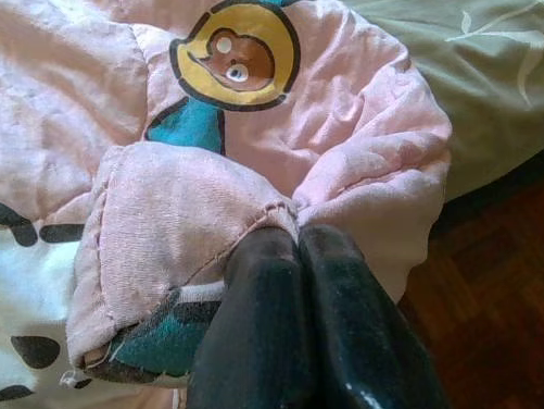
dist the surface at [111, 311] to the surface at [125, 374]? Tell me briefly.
Somewhere around 1.4cm.
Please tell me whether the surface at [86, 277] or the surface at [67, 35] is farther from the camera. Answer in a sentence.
The surface at [67, 35] is the farther one.
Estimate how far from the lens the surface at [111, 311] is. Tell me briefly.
Depth: 9.5cm.
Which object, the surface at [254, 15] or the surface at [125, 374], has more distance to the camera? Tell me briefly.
Farther: the surface at [254, 15]
